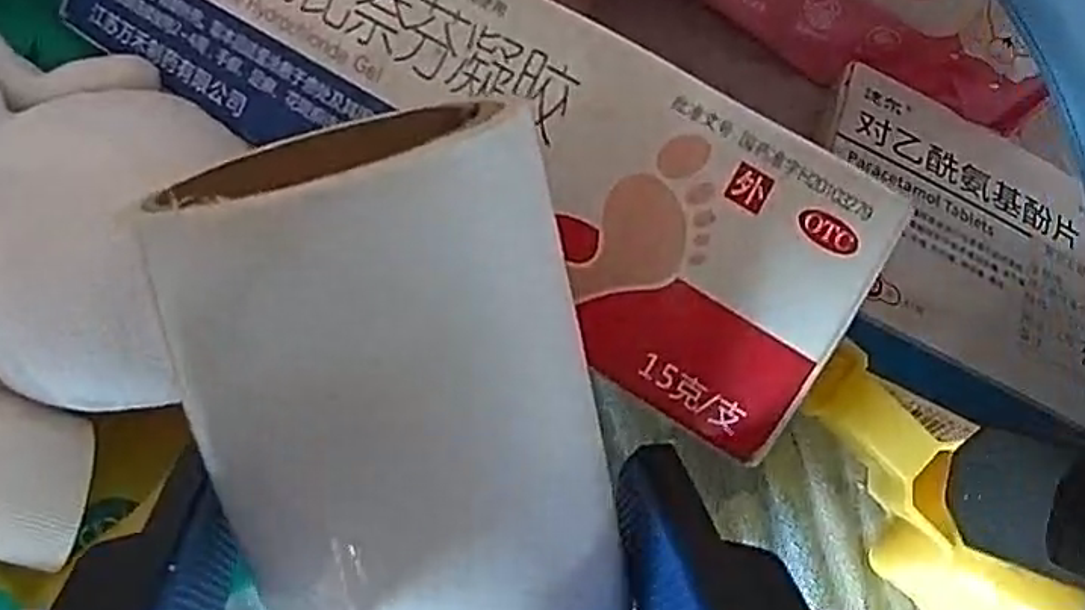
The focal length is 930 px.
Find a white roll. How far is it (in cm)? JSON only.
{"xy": [360, 297], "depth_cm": 8.2}
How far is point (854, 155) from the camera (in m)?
0.175
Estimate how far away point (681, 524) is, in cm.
9.8
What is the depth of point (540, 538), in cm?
9.1
